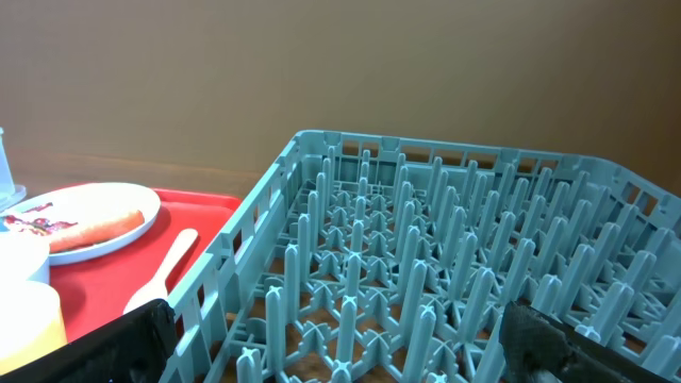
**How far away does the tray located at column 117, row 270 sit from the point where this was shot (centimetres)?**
Roughly 37.4 centimetres

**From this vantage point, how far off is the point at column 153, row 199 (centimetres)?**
Roughly 48.2 centimetres

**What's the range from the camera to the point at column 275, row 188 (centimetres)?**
Roughly 41.4 centimetres

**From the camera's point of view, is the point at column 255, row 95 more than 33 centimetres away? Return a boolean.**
True

